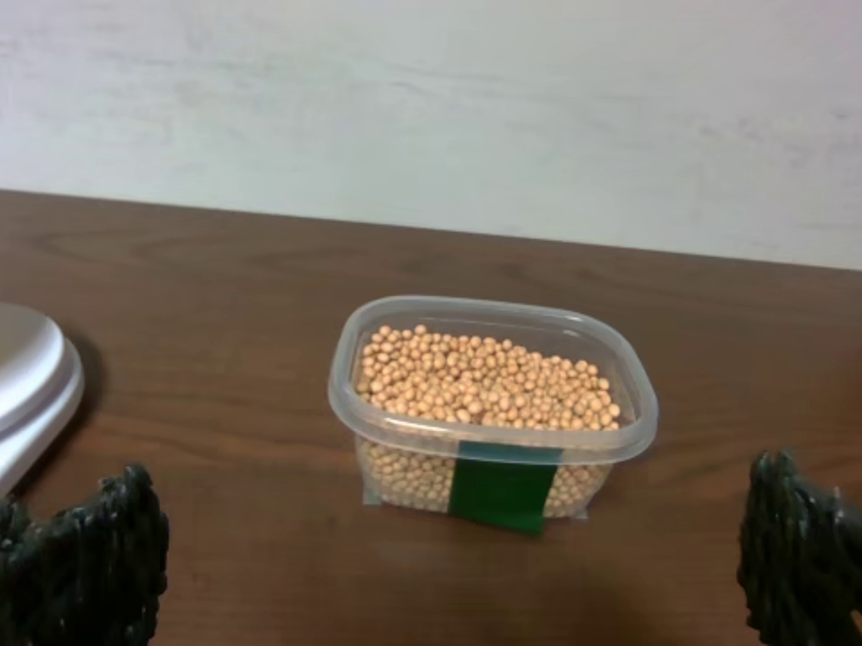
Operator: Teleop here, how wide is the container at (417,451) so I can set the jaws? Measure in metres. A rough figure will do.
Robot: 0.15 m
Operator: What's the as-the-crow-flies distance from the green label at (501,490) to the container at (417,451)? Measure in metres. A rough figure will do.
Robot: 0.05 m
Operator: The green label is how far from the camera? Measure in metres. A rough figure will do.
Robot: 0.28 m
